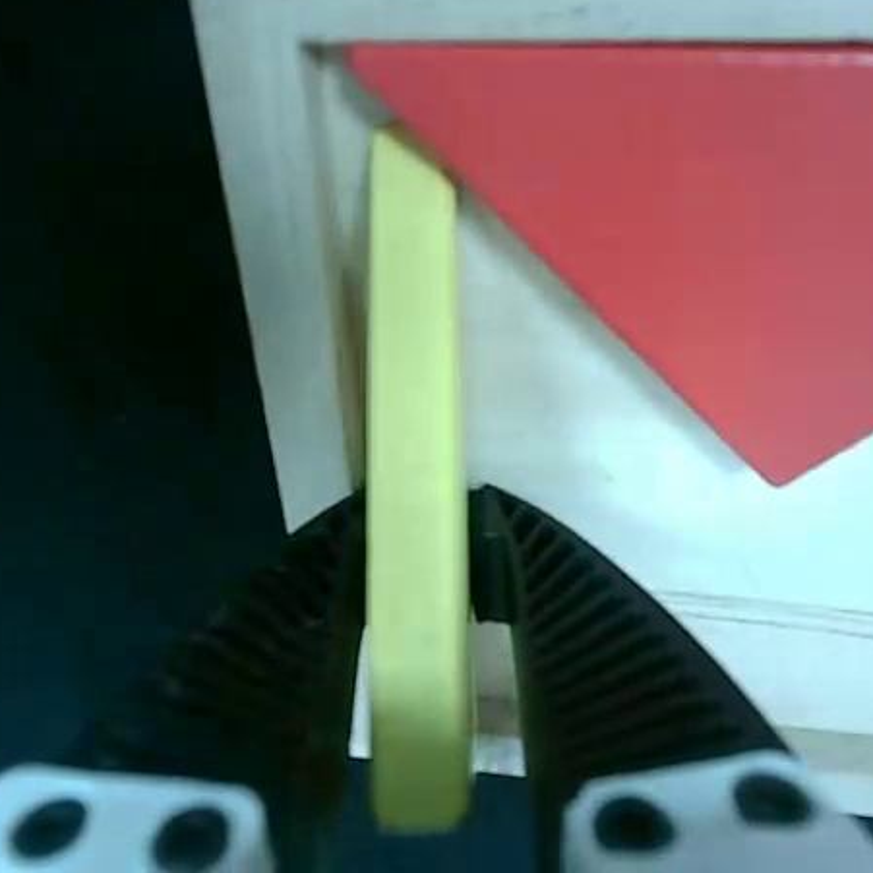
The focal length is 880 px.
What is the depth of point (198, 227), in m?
0.113
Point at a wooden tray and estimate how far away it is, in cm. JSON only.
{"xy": [266, 235], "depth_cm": 10.9}
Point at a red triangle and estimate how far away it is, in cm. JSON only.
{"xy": [788, 215], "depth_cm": 10.1}
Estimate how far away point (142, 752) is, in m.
0.083
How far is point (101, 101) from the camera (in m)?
0.105
